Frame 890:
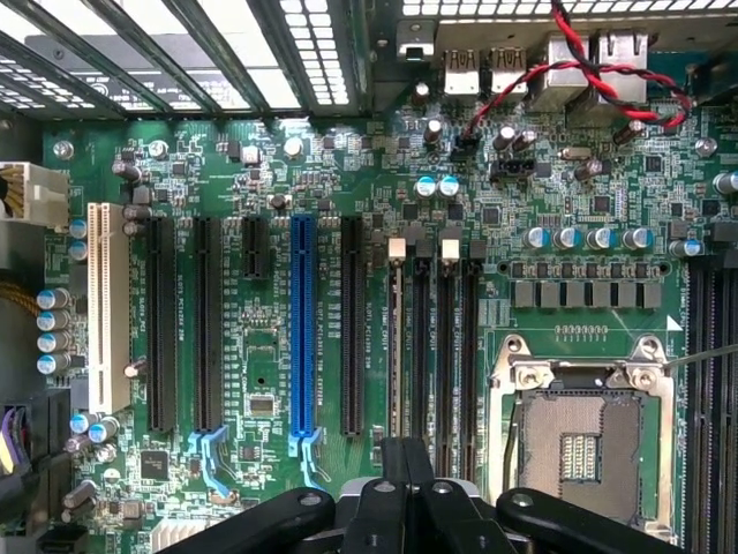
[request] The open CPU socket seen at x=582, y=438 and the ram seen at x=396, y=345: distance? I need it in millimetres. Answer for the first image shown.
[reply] 89
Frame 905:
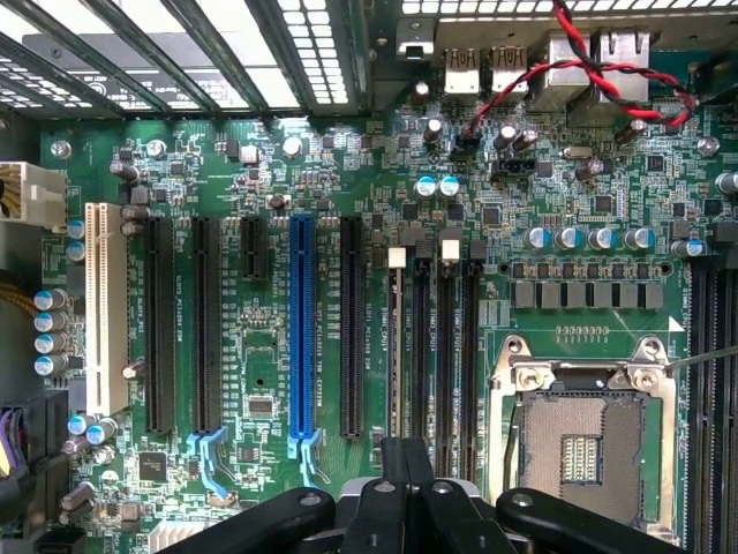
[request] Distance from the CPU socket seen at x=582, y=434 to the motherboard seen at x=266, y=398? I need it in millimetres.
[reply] 133
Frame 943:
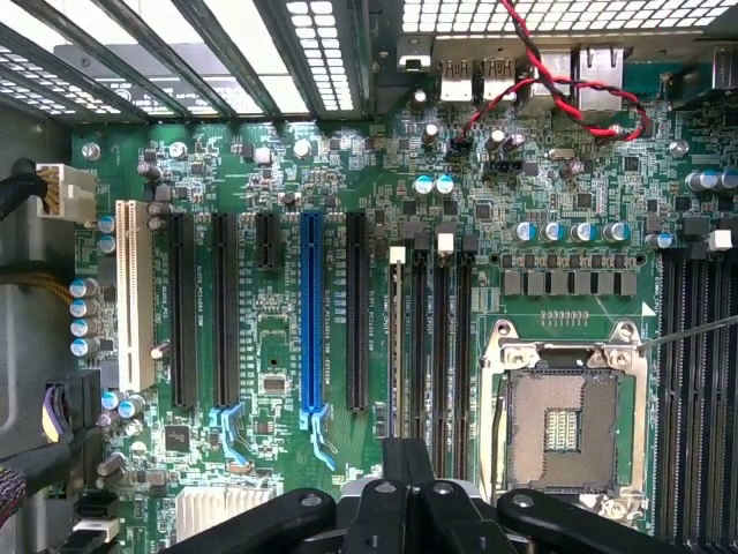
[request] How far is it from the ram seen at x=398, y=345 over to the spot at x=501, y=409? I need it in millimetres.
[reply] 61
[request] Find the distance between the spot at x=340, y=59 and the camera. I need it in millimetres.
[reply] 146
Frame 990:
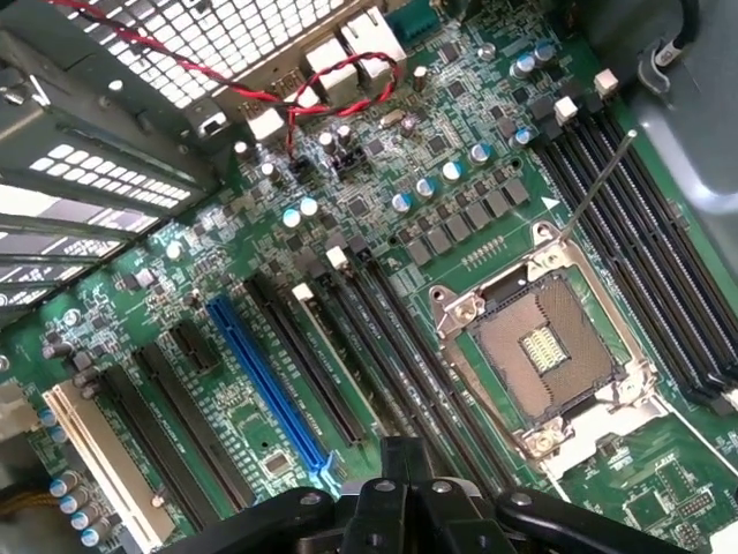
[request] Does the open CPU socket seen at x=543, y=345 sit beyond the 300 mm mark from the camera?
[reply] No.
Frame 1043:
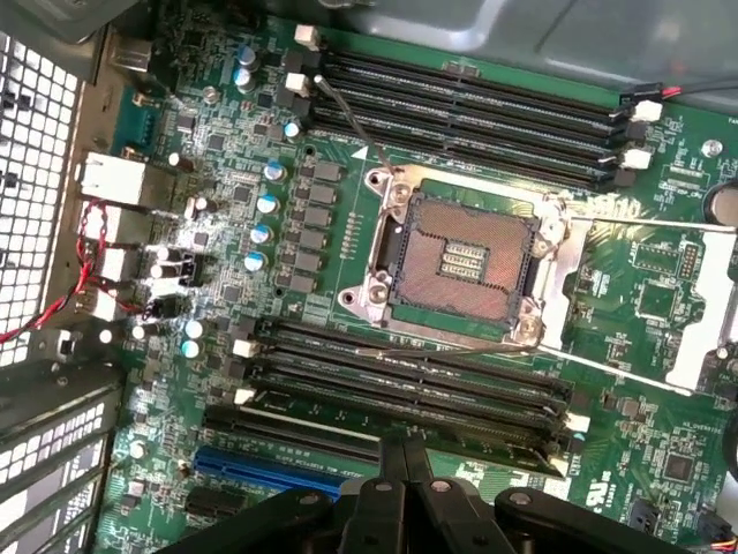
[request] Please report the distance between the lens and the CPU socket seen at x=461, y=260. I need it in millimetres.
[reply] 209
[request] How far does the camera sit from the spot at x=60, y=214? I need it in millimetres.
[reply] 176
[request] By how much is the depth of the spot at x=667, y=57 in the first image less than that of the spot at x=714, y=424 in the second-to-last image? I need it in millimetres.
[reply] 36
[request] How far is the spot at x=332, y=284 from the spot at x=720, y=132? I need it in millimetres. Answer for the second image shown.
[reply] 171
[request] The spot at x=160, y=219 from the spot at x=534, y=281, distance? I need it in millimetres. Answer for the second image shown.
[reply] 155
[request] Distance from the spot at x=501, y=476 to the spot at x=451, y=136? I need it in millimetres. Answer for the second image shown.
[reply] 143
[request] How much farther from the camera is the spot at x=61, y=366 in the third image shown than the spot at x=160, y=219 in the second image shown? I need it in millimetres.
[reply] 29
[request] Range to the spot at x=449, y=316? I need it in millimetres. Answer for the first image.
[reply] 188
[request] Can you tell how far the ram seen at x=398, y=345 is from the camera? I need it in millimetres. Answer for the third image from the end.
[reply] 194
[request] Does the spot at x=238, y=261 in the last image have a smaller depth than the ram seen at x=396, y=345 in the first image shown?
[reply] No.
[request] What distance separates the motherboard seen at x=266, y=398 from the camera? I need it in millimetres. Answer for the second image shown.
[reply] 193
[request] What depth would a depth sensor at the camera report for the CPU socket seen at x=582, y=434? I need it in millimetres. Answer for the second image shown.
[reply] 187
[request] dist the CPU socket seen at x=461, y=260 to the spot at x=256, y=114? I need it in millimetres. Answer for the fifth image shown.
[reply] 116
